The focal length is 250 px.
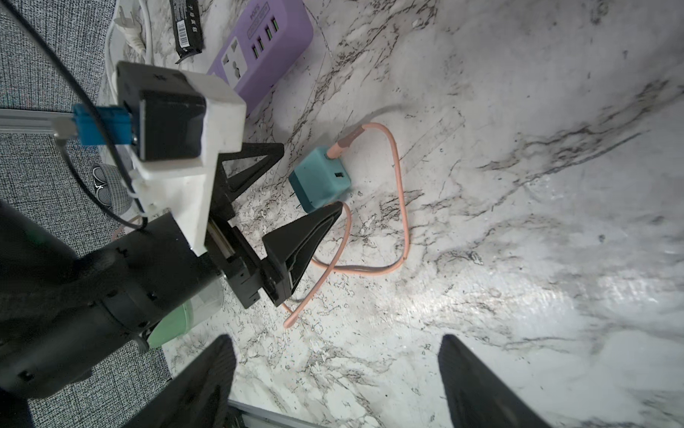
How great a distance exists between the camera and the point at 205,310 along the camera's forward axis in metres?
0.412

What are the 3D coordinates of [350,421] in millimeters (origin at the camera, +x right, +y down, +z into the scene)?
(9, 221, 296)

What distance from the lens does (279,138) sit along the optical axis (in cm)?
27.9

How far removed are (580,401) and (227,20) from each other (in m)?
0.449

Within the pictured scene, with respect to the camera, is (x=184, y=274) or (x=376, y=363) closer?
(x=184, y=274)

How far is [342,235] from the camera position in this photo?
251 mm

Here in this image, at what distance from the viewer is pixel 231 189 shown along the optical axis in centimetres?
19.0

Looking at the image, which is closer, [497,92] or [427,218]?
[497,92]

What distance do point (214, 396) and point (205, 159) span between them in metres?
0.090

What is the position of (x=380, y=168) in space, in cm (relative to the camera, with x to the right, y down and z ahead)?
(3.2, -3.7, 21.6)

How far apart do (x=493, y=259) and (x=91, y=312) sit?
9.76 inches

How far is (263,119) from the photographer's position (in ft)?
0.946

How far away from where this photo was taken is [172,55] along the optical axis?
384 millimetres

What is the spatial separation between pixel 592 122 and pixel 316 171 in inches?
7.00

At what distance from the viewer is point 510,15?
149 millimetres

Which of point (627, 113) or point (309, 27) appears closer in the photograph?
point (627, 113)

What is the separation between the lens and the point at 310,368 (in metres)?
0.321

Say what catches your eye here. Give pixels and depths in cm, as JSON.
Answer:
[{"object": "charger", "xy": [320, 181], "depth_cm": 21.7}, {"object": "cordless meat grinder", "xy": [172, 325], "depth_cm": 38.1}]
